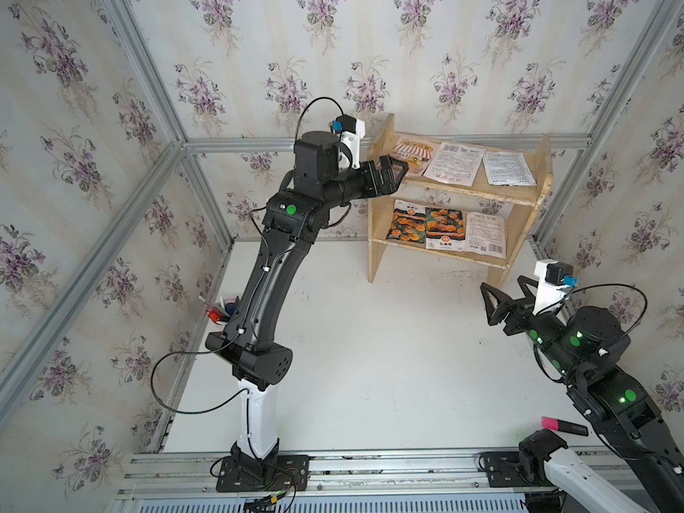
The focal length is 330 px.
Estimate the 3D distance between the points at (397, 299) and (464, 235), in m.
0.296
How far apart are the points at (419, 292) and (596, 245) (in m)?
0.558
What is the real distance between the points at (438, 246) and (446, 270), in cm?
24.4
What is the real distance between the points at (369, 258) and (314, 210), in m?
0.524
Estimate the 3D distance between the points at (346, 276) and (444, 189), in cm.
48.6
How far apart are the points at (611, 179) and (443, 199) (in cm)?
48.9
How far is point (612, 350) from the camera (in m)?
0.424
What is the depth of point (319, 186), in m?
0.502
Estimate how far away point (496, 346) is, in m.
0.959
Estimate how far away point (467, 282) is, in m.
1.101
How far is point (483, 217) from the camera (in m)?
0.984
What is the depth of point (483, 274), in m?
1.130
